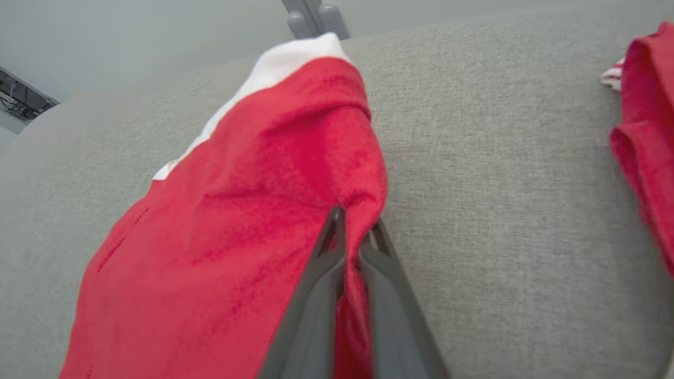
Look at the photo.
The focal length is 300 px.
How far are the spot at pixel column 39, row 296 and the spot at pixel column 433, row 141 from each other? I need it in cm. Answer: 32.4 cm.
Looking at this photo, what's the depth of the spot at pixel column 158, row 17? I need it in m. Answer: 0.639 m.
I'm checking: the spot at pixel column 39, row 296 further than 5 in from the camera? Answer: Yes.
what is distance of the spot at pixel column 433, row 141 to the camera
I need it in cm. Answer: 17.0 cm.
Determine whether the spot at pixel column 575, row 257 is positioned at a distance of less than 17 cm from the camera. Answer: Yes.
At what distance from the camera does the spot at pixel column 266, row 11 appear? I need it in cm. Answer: 57.9 cm.
